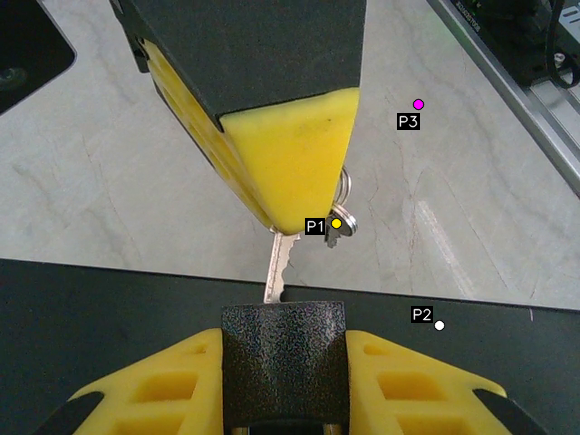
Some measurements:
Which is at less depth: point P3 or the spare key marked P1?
spare key marked P1

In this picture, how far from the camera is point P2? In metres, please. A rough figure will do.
0.10

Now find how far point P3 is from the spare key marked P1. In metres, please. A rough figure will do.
0.27

